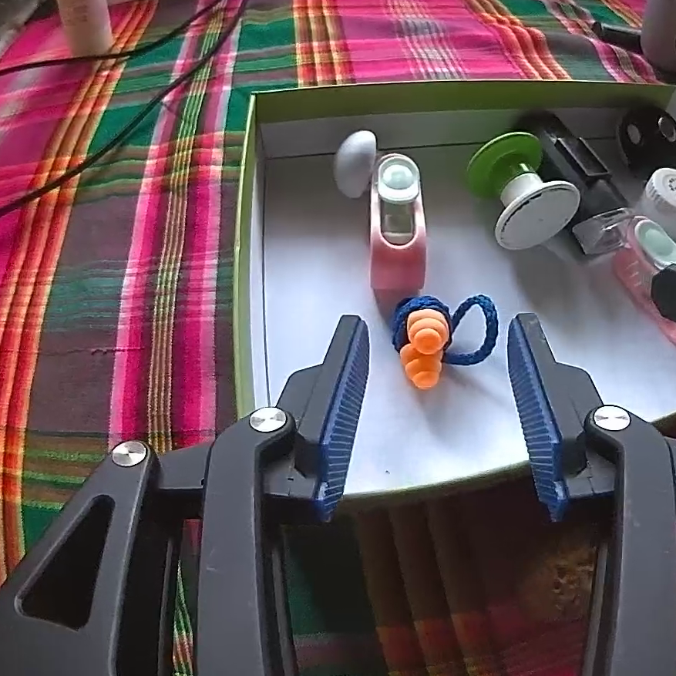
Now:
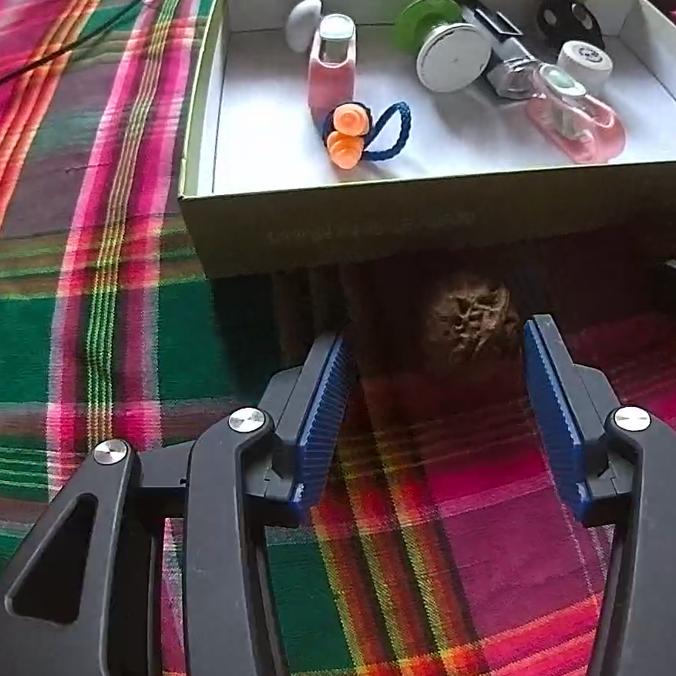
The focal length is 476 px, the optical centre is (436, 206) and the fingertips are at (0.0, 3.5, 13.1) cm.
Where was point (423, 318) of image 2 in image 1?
[520, 572]
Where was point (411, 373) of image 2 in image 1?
[503, 605]
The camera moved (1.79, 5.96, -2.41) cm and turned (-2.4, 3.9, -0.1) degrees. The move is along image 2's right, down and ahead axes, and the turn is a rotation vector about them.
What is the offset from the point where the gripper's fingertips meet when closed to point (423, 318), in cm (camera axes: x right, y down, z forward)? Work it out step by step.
Match in image 1: (520, 572)
Lens distortion: too large to triangulate
Estimated depth ≈ 11.8 cm
Right of the camera = (x − centre x) × depth ÷ focal length = (423 − 436) × 11.8 ÷ 476 = -0.3 cm
Down from the camera = (y − centre y) × depth ÷ focal length = (318 − 206) × 11.8 ÷ 476 = 2.8 cm
Offset = (right, down, depth) − fingertips = (-0.3, 2.8, 11.8) − (0.0, 3.5, 13.1) = (-0.3, -0.7, -1.3) cm
Between the fingers? yes
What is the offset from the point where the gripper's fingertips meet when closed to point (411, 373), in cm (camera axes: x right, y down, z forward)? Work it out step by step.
Match in image 1: (503, 605)
Lens distortion: too large to triangulate
Estimated depth ≈ 12.6 cm
Right of the camera ≈ -0.7 cm
Down from the camera ≈ 4.6 cm
Offset = (right, down, depth) − fingertips = (-0.7, 4.6, 12.6) − (0.0, 3.5, 13.1) = (-0.7, 1.1, -0.5) cm
Between the fingers? yes
